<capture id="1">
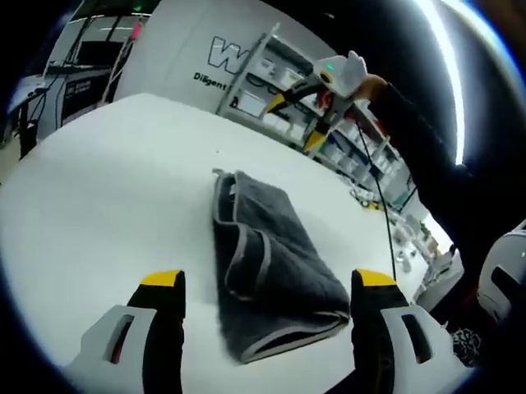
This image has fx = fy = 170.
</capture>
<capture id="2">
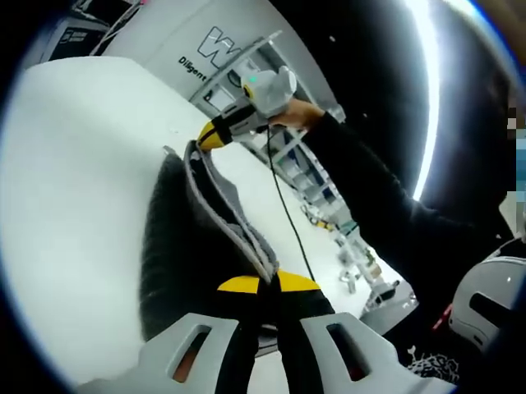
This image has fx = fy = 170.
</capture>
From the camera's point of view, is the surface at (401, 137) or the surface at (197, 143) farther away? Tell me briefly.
The surface at (401, 137) is more distant.
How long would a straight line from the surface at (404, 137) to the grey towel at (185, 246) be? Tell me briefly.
Roughly 352.6 cm.
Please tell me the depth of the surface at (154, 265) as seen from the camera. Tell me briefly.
The surface at (154, 265) sits about 13.3 cm away.
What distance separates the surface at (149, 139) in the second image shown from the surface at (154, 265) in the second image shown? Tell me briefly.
They're about 25.7 cm apart.
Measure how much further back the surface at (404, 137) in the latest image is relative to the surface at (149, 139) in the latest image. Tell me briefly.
by 200.8 cm
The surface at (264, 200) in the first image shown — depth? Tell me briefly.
I'd estimate 35.3 cm.
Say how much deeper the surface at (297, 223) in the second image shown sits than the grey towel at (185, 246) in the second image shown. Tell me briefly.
The surface at (297, 223) in the second image shown is 58.8 cm farther back.
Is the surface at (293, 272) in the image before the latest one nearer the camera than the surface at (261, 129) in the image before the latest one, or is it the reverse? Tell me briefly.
The nearer one is the surface at (293, 272) in the image before the latest one.
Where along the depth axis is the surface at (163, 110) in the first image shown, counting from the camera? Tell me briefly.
Somewhere near 57.5 cm.
